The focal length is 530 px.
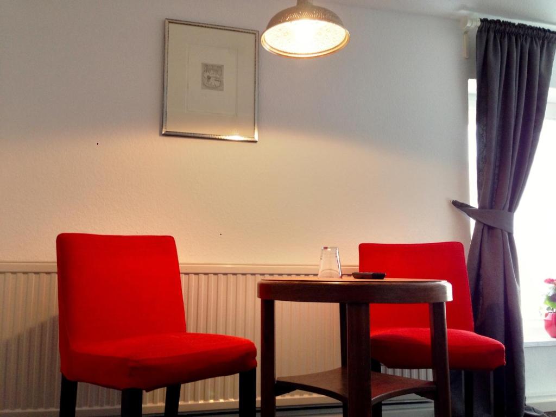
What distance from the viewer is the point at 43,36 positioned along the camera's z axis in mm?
2426

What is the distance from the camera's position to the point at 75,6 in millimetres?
2475

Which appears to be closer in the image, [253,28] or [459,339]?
[459,339]

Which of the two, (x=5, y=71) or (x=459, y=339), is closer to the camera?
(x=459, y=339)

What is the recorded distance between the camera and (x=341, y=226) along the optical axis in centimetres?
271

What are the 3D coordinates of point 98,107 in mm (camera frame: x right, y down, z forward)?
(-838, -473, 2459)

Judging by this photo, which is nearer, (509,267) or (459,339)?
(459,339)

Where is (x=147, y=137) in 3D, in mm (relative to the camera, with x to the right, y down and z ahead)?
(-618, -339, 2502)

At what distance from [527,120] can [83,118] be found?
233 centimetres

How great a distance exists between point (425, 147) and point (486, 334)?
1025mm

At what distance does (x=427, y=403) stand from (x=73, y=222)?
1.94 m

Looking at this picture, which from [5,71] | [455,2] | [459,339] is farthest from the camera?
[455,2]

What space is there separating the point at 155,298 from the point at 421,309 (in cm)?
115

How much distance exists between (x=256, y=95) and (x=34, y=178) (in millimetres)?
1110

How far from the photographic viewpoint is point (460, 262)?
2.39 meters

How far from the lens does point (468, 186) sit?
9.61ft

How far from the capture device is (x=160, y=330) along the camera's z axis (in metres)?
2.01

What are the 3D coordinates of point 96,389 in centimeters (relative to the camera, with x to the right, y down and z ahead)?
(-78, 77, 225)

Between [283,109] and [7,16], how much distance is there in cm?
134

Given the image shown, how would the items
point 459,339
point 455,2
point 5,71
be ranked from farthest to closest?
point 455,2
point 5,71
point 459,339

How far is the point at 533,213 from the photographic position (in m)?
3.32

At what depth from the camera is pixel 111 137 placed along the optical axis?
2.46 m

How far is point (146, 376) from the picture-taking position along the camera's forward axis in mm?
1497
